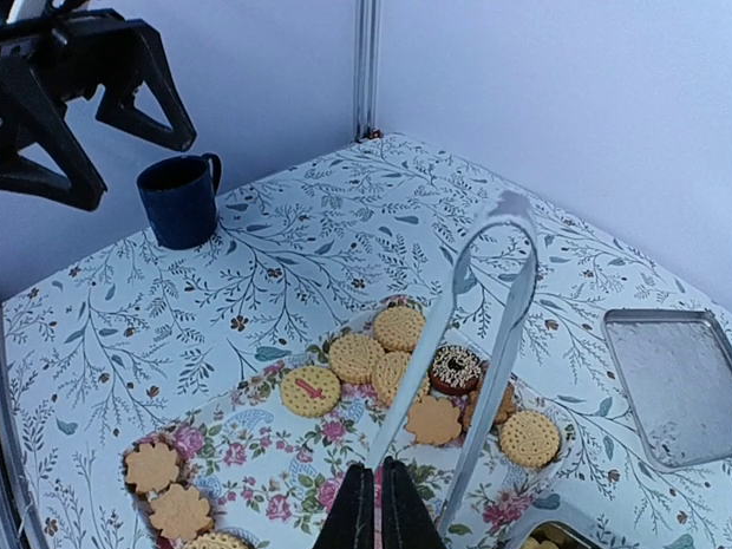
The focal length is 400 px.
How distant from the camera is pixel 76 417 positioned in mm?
272

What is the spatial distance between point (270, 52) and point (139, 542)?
62.4 cm

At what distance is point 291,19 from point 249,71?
10.8cm

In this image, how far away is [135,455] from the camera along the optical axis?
0.791ft

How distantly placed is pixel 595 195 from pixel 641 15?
0.26 meters

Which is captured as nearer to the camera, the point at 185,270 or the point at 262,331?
the point at 262,331

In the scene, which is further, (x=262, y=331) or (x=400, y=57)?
(x=400, y=57)

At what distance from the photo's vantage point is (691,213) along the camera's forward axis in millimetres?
401

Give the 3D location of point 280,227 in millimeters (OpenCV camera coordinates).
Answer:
(-105, -58, 485)

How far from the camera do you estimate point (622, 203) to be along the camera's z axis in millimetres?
474

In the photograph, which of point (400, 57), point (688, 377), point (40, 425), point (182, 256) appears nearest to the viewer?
point (40, 425)

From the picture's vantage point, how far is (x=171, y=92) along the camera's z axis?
0.19m

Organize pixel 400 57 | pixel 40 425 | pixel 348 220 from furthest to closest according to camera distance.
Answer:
1. pixel 400 57
2. pixel 348 220
3. pixel 40 425

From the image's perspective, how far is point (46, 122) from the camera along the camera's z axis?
0.12m

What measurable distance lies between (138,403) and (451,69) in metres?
0.62

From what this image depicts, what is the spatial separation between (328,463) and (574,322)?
0.912ft

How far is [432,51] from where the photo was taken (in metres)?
0.58

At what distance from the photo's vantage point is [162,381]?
1.020 ft

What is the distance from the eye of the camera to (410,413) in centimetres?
28.4

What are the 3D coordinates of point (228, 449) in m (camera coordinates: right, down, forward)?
(-0.103, 0.130, 0.269)

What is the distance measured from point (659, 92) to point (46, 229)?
798mm

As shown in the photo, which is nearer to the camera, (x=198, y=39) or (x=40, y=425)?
(x=40, y=425)

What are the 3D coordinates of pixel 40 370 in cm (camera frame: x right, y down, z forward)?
(-32.4, 9.6, 30.2)
